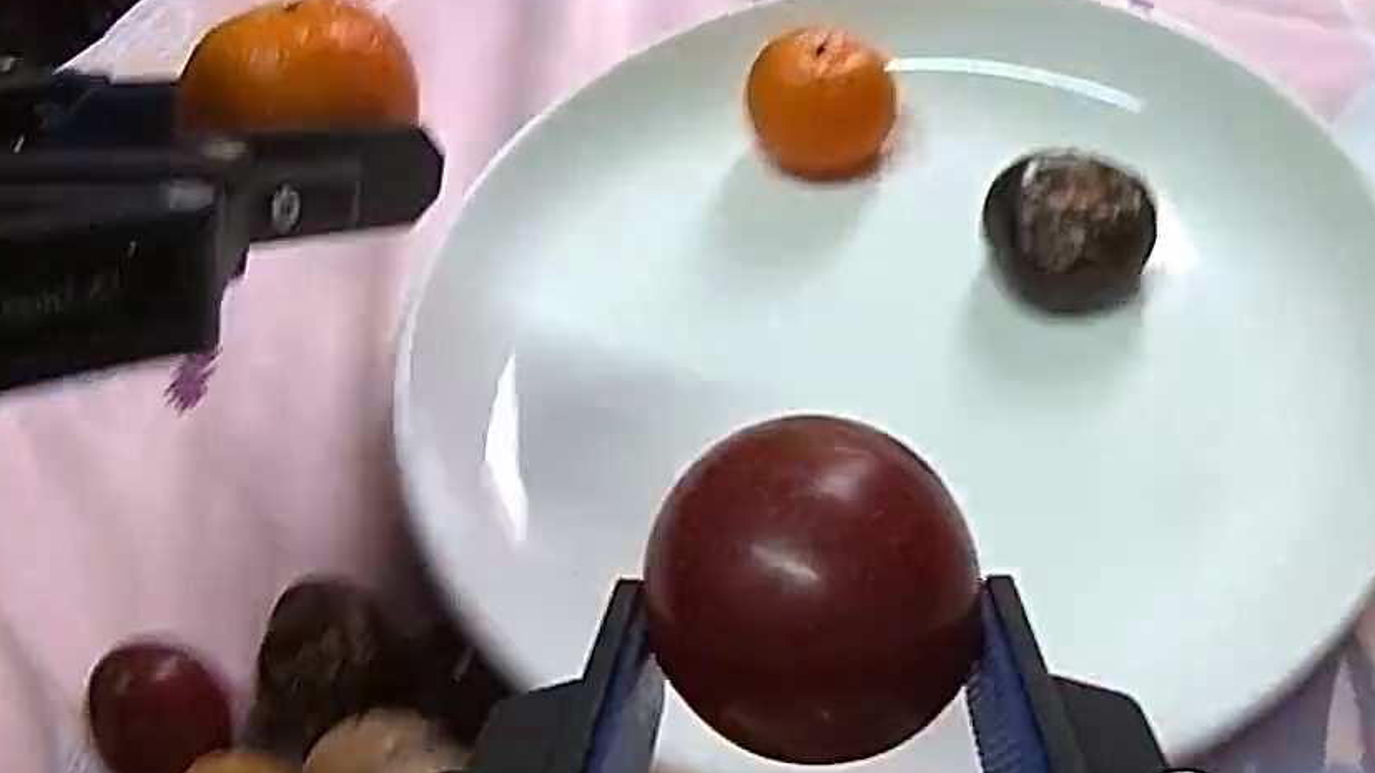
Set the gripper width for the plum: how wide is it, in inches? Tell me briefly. About 1.5 in.
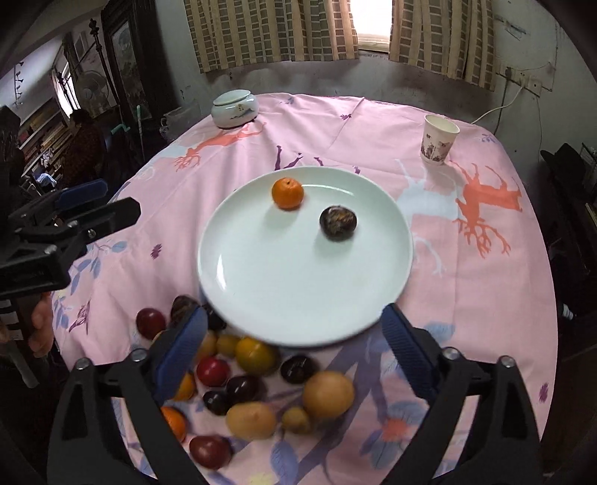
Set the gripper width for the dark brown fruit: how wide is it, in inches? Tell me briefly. About 1.7 in.
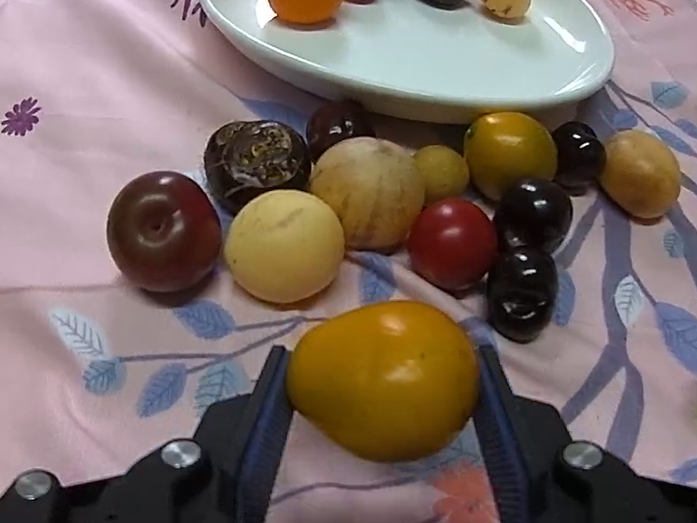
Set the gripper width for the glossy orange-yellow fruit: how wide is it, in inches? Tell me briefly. About 1.6 in.
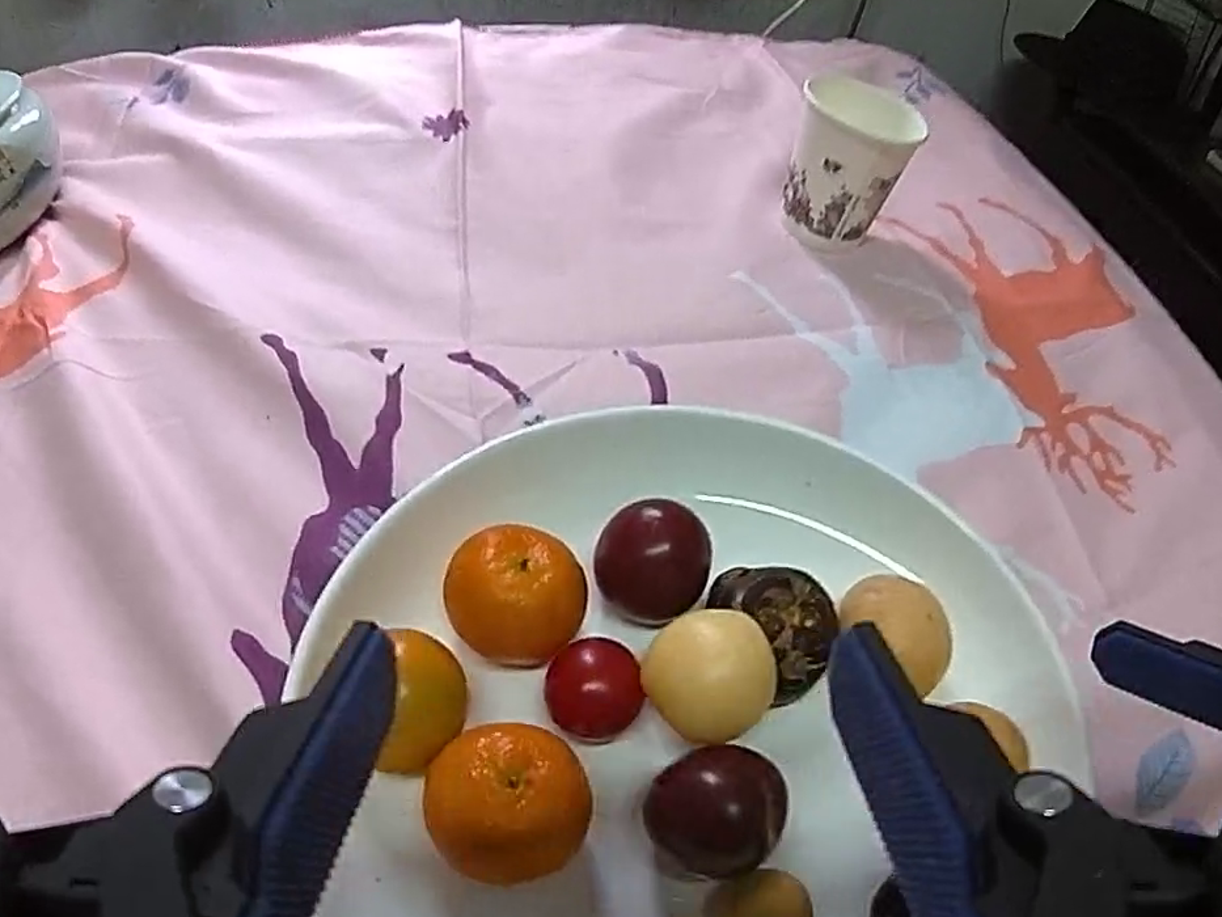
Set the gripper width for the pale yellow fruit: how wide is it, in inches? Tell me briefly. About 1.5 in.
